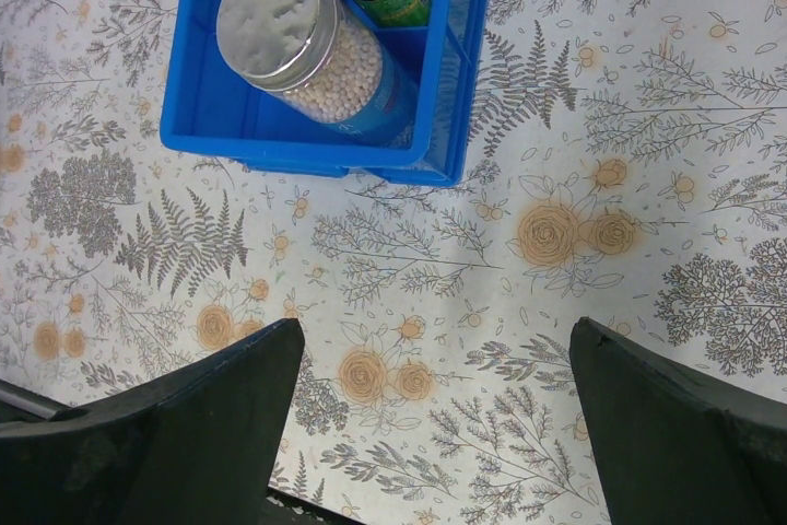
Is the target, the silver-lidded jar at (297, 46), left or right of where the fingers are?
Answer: left
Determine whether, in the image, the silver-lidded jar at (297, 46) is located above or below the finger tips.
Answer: above
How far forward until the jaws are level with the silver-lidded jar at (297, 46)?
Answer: 12.2 cm
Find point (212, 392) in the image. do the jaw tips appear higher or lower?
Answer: higher
